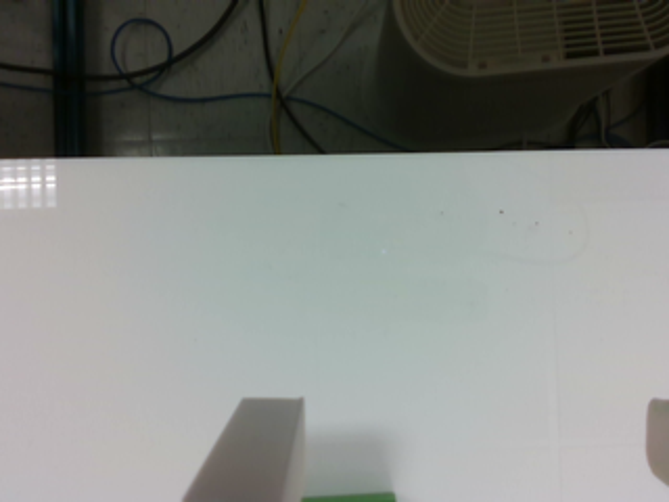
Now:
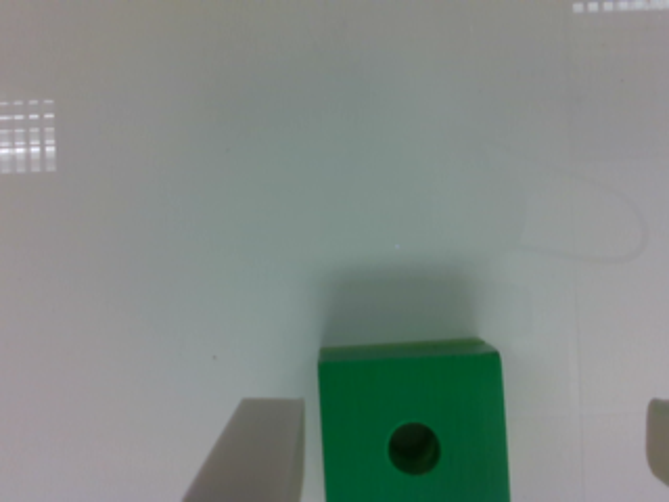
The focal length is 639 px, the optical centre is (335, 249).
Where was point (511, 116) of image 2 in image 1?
[417, 313]
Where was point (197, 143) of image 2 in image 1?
[170, 333]
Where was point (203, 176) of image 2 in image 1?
[174, 360]
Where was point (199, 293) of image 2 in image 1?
[169, 453]
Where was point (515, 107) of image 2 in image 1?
[420, 307]
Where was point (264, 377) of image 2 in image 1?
out of view
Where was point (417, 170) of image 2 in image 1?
[343, 355]
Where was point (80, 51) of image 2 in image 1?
[78, 261]
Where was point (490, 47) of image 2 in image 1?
[401, 260]
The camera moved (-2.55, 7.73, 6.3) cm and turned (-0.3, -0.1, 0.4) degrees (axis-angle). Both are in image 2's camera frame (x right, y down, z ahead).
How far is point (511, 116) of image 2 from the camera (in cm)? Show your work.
Match in image 1: (417, 313)
Lens distortion: small
Corrected for the turn = (417, 313) rotated by (0.3, 0.1, -0.4) degrees = (419, 309)
Disparity in y = 309 − 116 = 193 px
Pixels from centre = 309 − 249 = 60 px
Depth = (focal length × move down − pixels from centre × move ahead) / disparity = (639 × 7.73 − 60 × 6.3) / 193 = (4939.47 − 378) / 193 = 4561.47 / 193 = 23.6 cm
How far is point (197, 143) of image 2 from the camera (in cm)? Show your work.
Match in image 1: (170, 333)
Lens distortion: small
Corrected for the turn = (170, 333) rotated by (0.3, 0.1, -0.4) degrees = (172, 331)
Disparity in y = 331 − 143 = 188 px
Pixels from centre = 331 − 249 = 82 px
Depth = (focal length × move down − pixels from centre × move ahead) / disparity = (639 × 7.73 − 82 × 6.3) / 188 = (4939.47 − 516.6) / 188 = 4422.87 / 188 = 23.5 cm
